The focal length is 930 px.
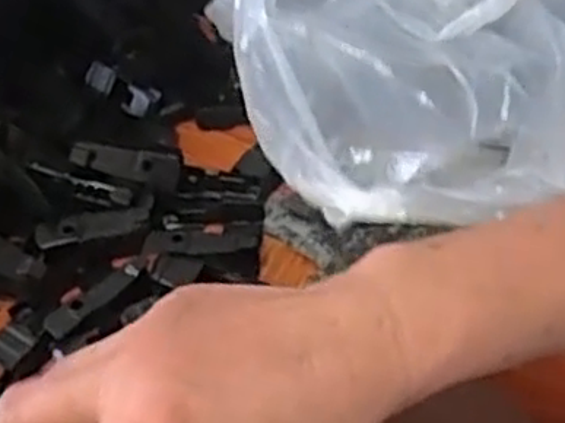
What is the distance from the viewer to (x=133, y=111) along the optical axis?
548 mm

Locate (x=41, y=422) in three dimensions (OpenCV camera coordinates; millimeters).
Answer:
(-77, 69, 330)

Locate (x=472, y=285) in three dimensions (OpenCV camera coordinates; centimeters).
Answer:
(6.6, 2.6, 32.2)

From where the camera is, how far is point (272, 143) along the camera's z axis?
0.351 metres

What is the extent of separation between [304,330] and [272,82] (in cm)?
9.3

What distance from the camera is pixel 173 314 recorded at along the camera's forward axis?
33.2 cm

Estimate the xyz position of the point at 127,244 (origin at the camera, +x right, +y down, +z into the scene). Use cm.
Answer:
(-7.5, 1.5, 48.3)

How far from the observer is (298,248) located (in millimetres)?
477

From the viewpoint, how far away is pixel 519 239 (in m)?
0.331

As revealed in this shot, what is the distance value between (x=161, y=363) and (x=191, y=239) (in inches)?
5.73

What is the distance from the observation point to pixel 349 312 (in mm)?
327

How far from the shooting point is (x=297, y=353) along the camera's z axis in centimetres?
31.8

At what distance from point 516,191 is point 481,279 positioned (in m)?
0.053

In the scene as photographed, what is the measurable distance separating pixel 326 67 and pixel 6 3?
0.280 meters

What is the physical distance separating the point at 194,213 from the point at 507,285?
0.698 feet

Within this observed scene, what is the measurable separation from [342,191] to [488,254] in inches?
2.29

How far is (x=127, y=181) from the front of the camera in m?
0.486

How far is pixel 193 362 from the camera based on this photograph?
1.033 feet
